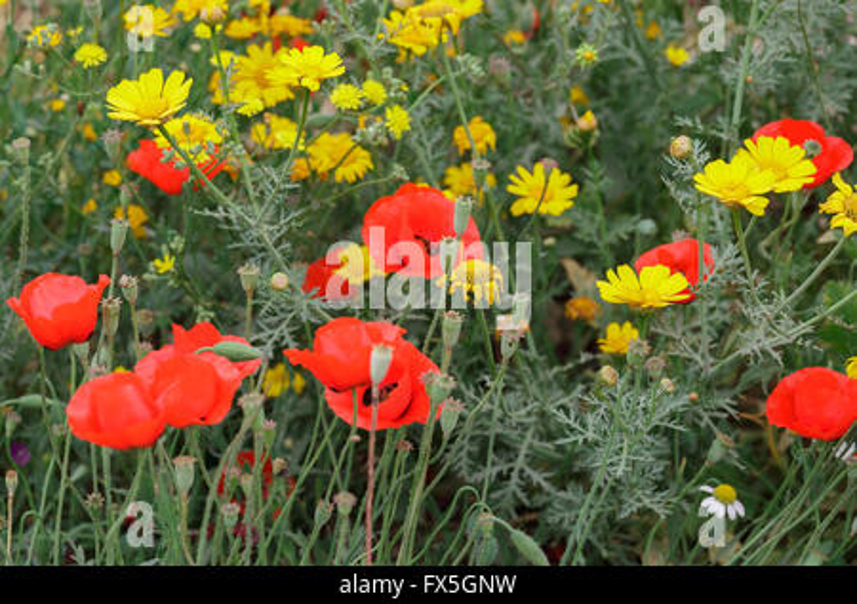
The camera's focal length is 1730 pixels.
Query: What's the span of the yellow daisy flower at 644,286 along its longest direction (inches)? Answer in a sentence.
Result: Based on the photo, the length of the yellow daisy flower at 644,286 is estimated at 2.0 inches.
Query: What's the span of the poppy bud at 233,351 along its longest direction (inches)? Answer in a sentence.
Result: Based on the photo, the length of the poppy bud at 233,351 is estimated at 1.3 inches.
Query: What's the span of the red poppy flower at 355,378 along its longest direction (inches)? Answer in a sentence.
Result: Based on the photo, the length of the red poppy flower at 355,378 is estimated at 3.1 inches.
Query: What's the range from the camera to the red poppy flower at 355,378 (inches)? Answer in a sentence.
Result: The distance between the lens and the red poppy flower at 355,378 is 35.0 inches.
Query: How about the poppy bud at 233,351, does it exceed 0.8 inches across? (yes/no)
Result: no
